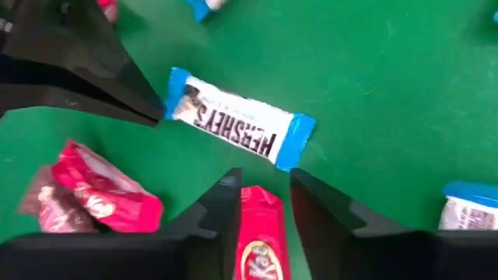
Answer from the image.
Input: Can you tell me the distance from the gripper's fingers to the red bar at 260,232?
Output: 4.2 centimeters.
